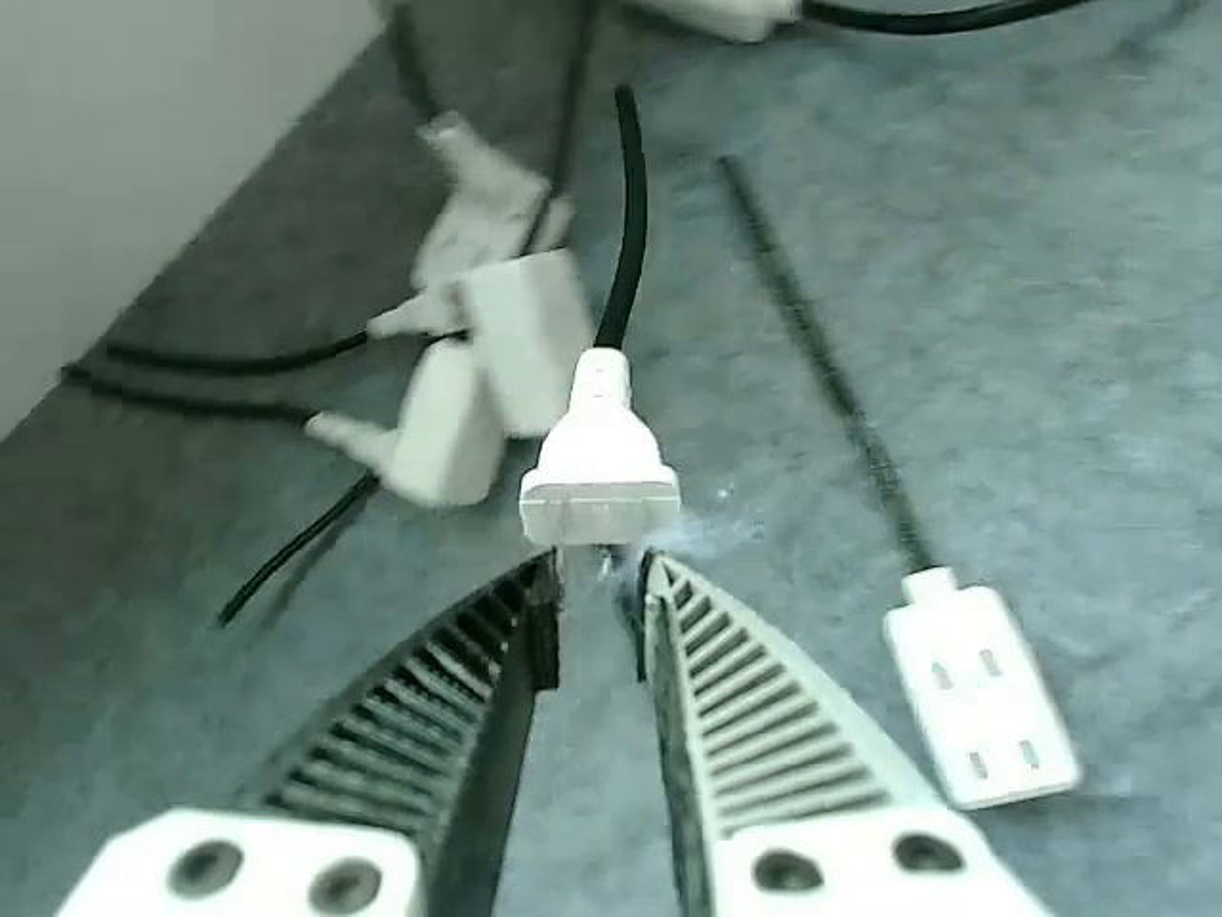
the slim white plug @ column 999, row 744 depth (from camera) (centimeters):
19.8
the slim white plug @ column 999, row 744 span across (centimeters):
2.9
